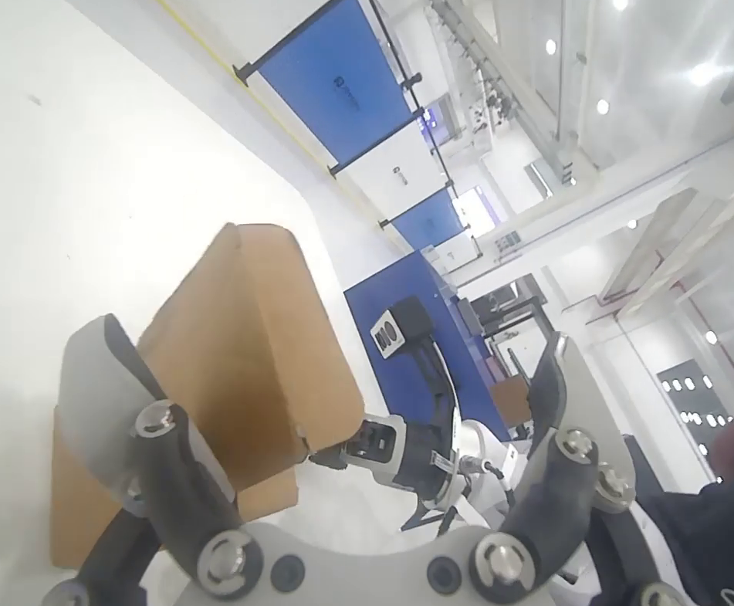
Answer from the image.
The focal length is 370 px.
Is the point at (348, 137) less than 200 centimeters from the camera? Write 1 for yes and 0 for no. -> 0
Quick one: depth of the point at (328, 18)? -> 277 centimeters
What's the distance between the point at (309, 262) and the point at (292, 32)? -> 301 centimeters
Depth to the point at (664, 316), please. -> 655 centimeters
